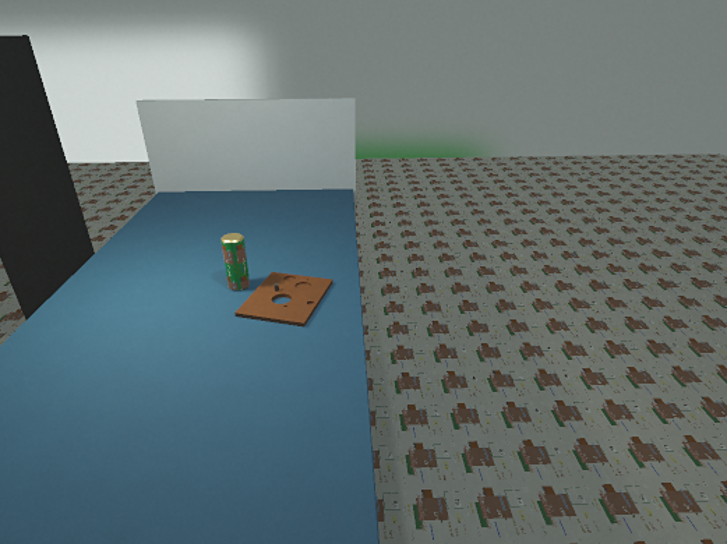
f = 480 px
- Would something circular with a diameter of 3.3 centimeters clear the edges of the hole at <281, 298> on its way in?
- yes
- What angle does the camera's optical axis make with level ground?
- 28 deg
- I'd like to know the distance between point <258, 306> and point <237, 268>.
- 11.7 centimeters
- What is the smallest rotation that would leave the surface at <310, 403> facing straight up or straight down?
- 0 deg
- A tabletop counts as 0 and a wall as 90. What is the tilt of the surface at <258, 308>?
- 1 deg
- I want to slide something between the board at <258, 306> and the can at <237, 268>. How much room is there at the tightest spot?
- 2.9 centimeters
